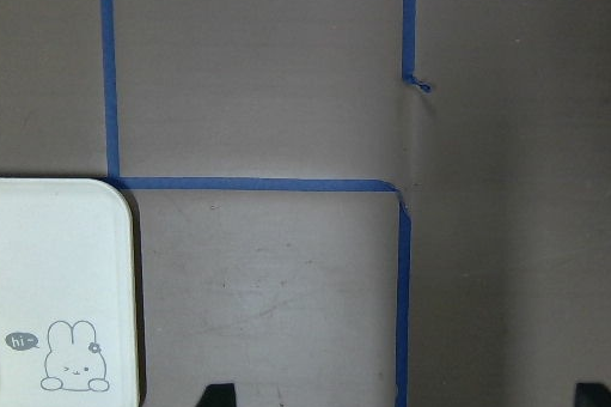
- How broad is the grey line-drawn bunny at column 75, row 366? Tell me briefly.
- Looks like 48 millimeters.
